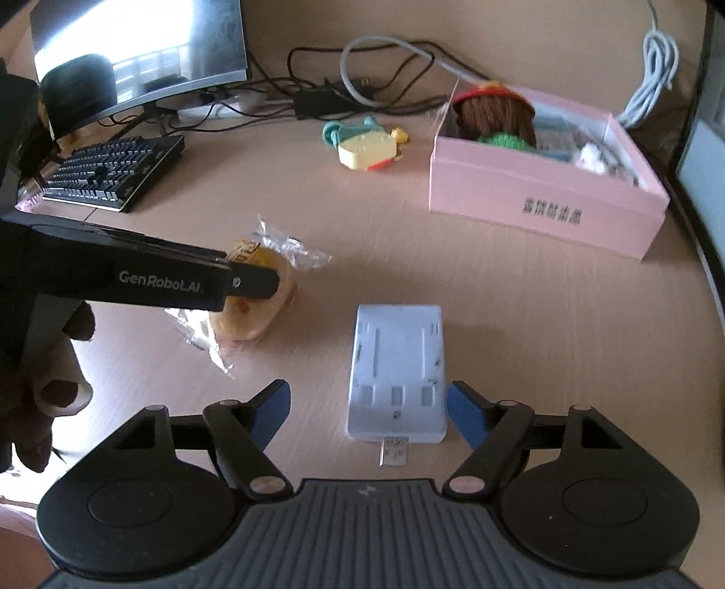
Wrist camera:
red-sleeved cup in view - no
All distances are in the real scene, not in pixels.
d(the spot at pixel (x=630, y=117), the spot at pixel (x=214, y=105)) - 0.635 meters
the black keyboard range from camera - 0.356 meters
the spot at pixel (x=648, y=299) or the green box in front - not in the image
